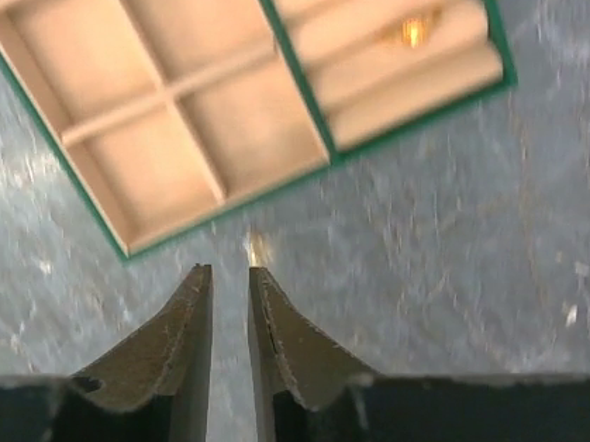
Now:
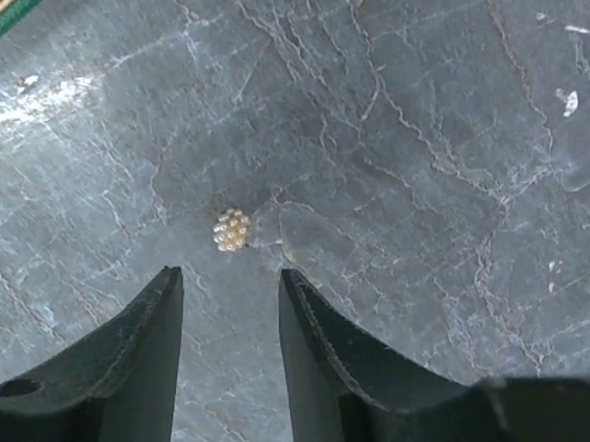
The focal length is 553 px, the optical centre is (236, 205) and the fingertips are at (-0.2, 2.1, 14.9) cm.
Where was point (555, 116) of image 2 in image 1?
[559, 322]
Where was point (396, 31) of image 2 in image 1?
[463, 248]
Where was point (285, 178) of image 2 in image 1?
[367, 325]
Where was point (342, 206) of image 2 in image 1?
[401, 352]
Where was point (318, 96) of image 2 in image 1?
[403, 278]
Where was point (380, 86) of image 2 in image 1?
[445, 280]
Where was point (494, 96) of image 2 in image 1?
[520, 301]
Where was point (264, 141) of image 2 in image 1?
[360, 299]
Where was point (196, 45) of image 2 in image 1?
[334, 234]
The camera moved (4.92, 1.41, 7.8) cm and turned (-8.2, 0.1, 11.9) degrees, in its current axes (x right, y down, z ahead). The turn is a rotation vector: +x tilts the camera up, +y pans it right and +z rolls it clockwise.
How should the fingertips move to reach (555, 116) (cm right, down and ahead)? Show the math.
Same point in image 1: (559, 322)
Lens distortion: small
Corrected for the turn = (559, 322) rotated by (8.2, -0.1, -11.9) degrees = (563, 174)
Shift in y = 174 - 116 = 58 px
Pixels from centre = 174 - 205 = -31 px
Depth = (focal length * move down - pixels from centre * move ahead) / shift = (553 * 1.41 - (-31) * 7.8) / 58 = (779.73 - (-241.8)) / 58 = 1021.53 / 58 = 17.6 cm
Right of the camera ≈ 10.3 cm
Down from the camera ≈ -2.9 cm
From the fingertips = (right, down, depth) - fingertips = (10.3, -2.9, 17.6) - (-0.2, 2.1, 14.9) = (10.5, -5.0, 2.7) cm
Between the fingers? no
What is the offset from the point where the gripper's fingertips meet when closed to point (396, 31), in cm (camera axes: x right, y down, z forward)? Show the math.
Same point in image 1: (463, 248)
Lens distortion: small
Corrected for the turn = (463, 248) rotated by (8.2, -0.1, -11.9) degrees = (459, 121)
Shift in y = 121 - 31 = 90 px
Pixels from centre = 121 - 205 = -84 px
Depth = (focal length * move down - pixels from centre * move ahead) / shift = (553 * 1.41 - (-84) * 7.8) / 90 = (779.73 - (-655.2)) / 90 = 1434.93 / 90 = 15.9 cm
Right of the camera = (x - centre x) * depth / focal length = (396 - 236) * 15.9 / 553 = 4.6 cm
Down from the camera = (y - centre y) * depth / focal length = (31 - 205) * 15.9 / 553 = -5.0 cm
From the fingertips = (right, down, depth) - fingertips = (4.6, -5.0, 15.9) - (-0.2, 2.1, 14.9) = (4.8, -7.1, 1.0) cm
Between the fingers? no
